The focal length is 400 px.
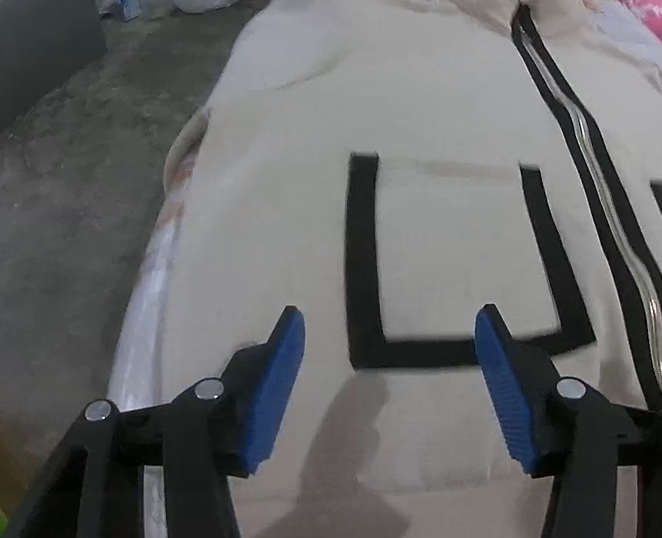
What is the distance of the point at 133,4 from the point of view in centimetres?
119.8

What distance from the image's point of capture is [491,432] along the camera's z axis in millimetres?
146

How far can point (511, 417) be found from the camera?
7.8 cm

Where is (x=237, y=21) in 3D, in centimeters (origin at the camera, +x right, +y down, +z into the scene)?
(-37.2, -86.4, 118.9)

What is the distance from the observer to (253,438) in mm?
73

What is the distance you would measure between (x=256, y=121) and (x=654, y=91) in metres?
0.39

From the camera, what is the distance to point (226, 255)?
180mm

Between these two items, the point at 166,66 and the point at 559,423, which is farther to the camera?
the point at 166,66

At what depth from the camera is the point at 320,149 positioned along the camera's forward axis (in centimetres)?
21.0

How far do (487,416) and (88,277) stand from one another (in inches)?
31.31

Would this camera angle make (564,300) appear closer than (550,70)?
Yes

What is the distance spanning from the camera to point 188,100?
3.160 feet

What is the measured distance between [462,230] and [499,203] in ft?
0.10

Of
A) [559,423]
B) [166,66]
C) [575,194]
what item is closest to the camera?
[559,423]

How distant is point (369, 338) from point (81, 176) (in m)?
0.96

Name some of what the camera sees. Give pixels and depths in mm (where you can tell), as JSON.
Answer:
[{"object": "bed", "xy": [144, 297], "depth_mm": 176}, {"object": "grey board", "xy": [25, 34]}, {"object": "cream jacket", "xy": [452, 207], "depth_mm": 196}]

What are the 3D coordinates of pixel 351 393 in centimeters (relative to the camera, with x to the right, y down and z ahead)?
(0.7, 5.0, 15.3)

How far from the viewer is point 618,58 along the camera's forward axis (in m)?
0.29
